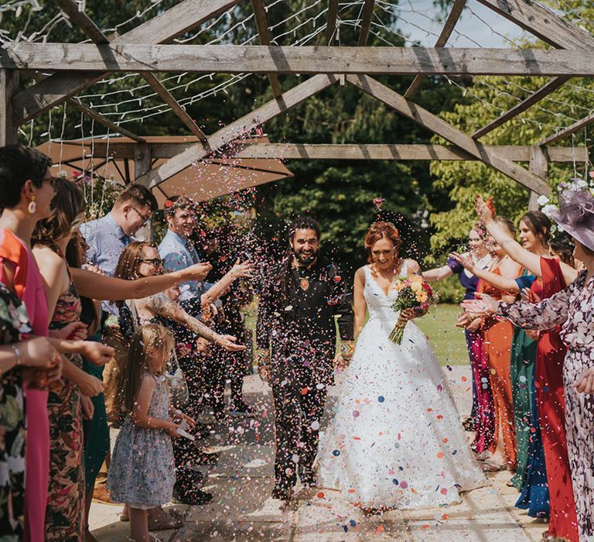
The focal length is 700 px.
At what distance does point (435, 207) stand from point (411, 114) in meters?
18.2

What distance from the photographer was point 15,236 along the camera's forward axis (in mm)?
2309

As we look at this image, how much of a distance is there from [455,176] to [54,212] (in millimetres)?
19189

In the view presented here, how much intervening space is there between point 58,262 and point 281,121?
21869 millimetres

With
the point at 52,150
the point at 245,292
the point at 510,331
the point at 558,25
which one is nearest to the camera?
the point at 558,25

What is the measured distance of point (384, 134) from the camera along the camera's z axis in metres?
24.4

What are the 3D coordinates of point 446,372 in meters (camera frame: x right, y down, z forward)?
(2.10, 1.41, 9.74)

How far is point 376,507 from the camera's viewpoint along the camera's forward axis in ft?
14.3

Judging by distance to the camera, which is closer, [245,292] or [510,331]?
[510,331]

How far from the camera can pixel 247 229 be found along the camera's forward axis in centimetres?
652

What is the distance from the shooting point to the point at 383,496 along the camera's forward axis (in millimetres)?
4395

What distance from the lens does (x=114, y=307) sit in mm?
4688

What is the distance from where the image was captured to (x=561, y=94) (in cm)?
1386

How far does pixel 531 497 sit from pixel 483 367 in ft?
5.46

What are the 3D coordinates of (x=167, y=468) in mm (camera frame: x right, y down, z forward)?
(-698, 1060, 3746)

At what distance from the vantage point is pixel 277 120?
23.8m

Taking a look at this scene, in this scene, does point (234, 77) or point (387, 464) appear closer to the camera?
point (387, 464)

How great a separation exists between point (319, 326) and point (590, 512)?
2083 mm

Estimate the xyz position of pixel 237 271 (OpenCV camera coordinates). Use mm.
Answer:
(-366, 2, 4301)

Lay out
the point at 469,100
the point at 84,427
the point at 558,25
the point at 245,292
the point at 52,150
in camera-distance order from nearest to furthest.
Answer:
the point at 84,427 → the point at 558,25 → the point at 245,292 → the point at 52,150 → the point at 469,100

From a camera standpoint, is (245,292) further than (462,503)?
Yes

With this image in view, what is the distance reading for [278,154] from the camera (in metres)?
8.39

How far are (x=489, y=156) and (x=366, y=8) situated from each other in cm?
385
